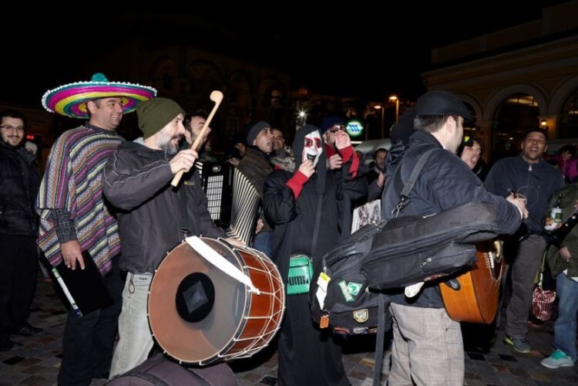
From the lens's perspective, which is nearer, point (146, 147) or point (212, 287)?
point (212, 287)

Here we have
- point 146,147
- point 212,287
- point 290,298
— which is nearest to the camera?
point 212,287

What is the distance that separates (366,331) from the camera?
8.72 ft

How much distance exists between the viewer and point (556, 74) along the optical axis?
18188 mm

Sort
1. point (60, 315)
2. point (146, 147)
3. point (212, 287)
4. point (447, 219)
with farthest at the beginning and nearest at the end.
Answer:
point (60, 315) > point (146, 147) > point (212, 287) > point (447, 219)

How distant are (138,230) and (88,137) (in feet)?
4.40

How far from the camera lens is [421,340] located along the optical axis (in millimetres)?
2607

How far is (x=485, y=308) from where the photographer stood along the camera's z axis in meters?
2.43

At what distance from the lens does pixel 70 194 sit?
359 cm

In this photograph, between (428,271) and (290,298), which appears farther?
(290,298)

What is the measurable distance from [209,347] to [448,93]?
2.17 metres

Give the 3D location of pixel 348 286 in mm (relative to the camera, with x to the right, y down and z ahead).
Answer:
(357, 559, 2510)

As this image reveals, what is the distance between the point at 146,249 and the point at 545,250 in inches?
182

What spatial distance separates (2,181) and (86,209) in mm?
2120

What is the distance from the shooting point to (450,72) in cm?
2248

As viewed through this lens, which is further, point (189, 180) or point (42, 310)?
point (42, 310)

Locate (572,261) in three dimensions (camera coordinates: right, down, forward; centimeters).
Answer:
(302, 73, 448)

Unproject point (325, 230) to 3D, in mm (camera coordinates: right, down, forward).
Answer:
(330, 337, 3789)

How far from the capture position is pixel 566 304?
15.0ft

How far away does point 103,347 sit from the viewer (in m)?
4.08

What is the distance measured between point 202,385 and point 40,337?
3620mm

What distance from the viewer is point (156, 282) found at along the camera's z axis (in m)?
2.71

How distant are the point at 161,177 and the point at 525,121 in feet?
69.2
